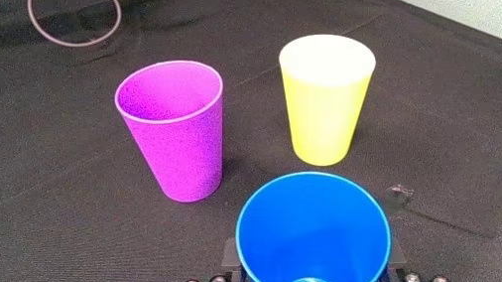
Q: Is the yellow-green cup at (325, 69) nearer the camera than the blue cup at (314, 234), or is it the reverse?
A: The blue cup
Q: Find the true width of the yellow-green cup at (325, 69).
A: ~2.1 inches
Q: Give your best guess for how wide the purple cup at (169, 103) is.
A: ~2.1 inches
Q: how long the yellow-green cup at (325, 69) in real life
A: ~3.6 inches
